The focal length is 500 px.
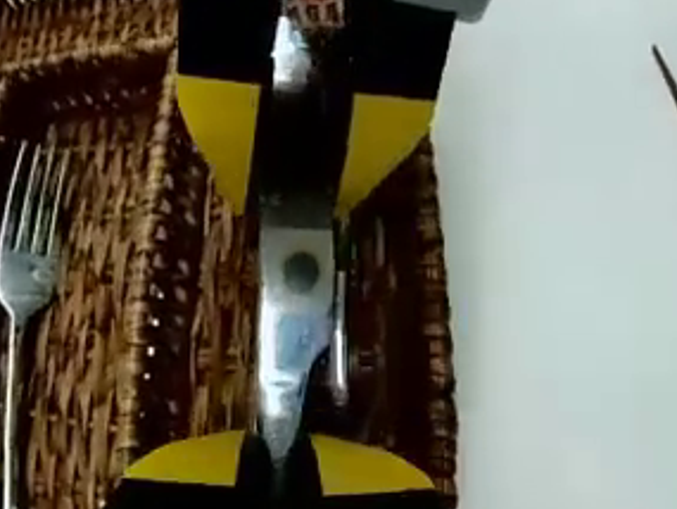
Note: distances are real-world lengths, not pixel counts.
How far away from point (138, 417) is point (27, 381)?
0.241 ft

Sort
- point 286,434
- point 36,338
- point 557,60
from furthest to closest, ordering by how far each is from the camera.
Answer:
point 557,60 → point 36,338 → point 286,434

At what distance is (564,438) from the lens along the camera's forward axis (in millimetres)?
159

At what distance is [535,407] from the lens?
0.536 feet

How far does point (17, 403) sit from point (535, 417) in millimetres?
189

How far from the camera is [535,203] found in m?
0.188

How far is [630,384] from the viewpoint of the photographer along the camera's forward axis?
16.3 cm

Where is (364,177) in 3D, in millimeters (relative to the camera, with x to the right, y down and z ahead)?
(7, -20, 128)

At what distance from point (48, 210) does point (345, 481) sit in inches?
6.34

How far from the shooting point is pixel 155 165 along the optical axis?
5.75 inches

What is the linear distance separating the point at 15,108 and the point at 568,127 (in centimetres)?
23.9

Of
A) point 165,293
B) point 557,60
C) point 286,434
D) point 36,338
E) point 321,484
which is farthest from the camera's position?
point 557,60

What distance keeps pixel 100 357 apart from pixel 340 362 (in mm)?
85

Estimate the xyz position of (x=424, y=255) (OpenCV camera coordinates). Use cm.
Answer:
(2.3, 0.1, 13.6)

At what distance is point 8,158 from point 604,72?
273 millimetres

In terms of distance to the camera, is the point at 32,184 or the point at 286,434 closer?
the point at 286,434

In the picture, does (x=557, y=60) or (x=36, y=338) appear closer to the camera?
(x=36, y=338)

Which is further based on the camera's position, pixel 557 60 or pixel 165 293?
pixel 557 60

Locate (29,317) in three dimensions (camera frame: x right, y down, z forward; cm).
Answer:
(-11.8, 2.8, 16.7)

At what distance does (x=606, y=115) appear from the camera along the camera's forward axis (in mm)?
200

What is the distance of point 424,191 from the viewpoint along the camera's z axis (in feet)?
0.467

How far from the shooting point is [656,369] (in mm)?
164

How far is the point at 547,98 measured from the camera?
0.204 meters
